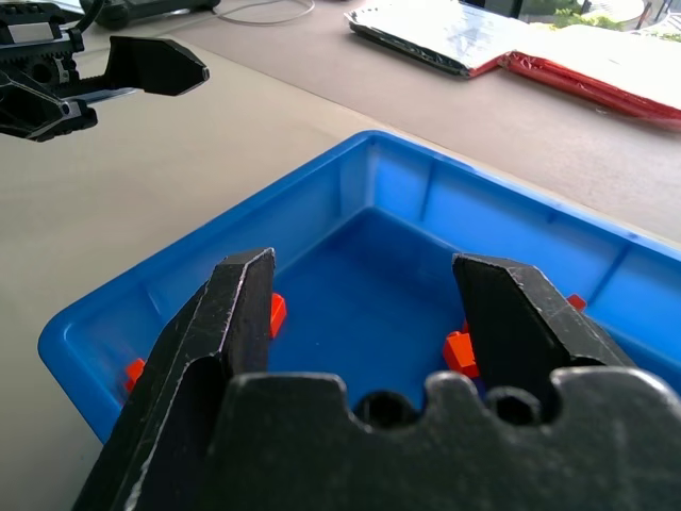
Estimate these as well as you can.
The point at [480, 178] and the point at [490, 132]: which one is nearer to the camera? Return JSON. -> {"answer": "point at [480, 178]"}
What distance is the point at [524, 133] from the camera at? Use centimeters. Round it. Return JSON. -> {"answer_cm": 43}
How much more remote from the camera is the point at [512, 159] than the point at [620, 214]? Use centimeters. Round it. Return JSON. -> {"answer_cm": 6}
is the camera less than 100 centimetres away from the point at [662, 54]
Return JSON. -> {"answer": true}
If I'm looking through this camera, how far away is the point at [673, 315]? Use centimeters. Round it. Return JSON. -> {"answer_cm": 21}
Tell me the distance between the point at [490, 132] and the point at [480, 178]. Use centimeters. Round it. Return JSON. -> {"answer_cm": 21}
